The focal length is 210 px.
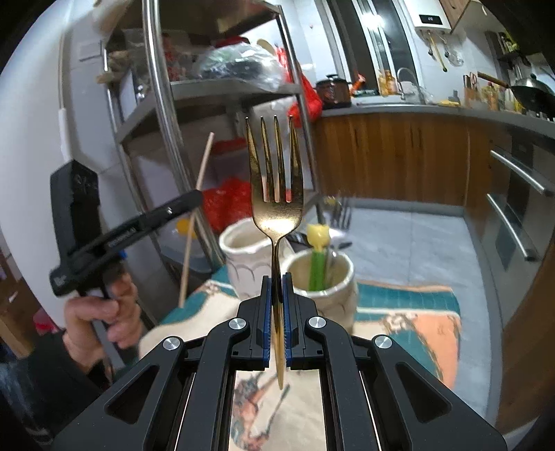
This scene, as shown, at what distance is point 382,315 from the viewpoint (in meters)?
0.250

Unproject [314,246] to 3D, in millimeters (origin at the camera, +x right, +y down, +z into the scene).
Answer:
(43, 20, 250)

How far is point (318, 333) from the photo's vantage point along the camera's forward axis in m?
0.073

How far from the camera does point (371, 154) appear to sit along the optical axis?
1348mm

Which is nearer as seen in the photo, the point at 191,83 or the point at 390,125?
the point at 191,83

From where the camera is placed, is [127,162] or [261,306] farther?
[127,162]

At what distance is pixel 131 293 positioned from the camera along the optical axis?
18.0cm

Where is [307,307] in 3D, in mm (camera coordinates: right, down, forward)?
(14, 36, 94)

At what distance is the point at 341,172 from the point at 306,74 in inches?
37.44

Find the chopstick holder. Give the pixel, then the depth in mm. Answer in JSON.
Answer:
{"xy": [242, 256], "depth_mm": 231}

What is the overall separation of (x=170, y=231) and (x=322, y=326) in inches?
26.58

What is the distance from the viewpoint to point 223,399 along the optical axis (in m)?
0.045

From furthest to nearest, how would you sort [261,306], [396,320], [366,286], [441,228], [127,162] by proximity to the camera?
[441,228]
[127,162]
[366,286]
[396,320]
[261,306]

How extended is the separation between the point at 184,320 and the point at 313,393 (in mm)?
240

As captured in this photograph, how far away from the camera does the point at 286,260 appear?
0.248 metres

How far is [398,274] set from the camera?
36.88 inches

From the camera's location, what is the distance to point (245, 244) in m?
0.290

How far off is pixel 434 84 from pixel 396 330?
2.008m

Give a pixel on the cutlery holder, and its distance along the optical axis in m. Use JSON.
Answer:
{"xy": [330, 277], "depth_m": 0.245}

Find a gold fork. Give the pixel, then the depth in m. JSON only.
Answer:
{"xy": [277, 218], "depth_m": 0.134}
